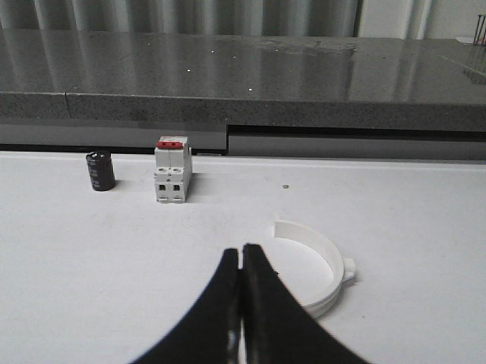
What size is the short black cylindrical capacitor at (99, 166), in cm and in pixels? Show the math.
Real span ≈ 5.2 cm
Edge pixels: (97, 150), (104, 190)
Span in the image = sqrt((104 - 97)^2 + (190 - 150)^2) = 41 px
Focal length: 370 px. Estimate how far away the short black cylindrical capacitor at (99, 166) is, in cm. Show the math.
Depth = focal length * real span / span in the image = 370 * 5.2 / 41 = 46.9 cm
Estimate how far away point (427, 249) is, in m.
0.400
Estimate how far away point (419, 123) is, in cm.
54.2
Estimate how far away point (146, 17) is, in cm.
106.3
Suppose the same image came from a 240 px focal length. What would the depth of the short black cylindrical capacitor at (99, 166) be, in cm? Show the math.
Depth = focal length * real span / span in the image = 240 * 5.2 / 41 = 30.4 cm
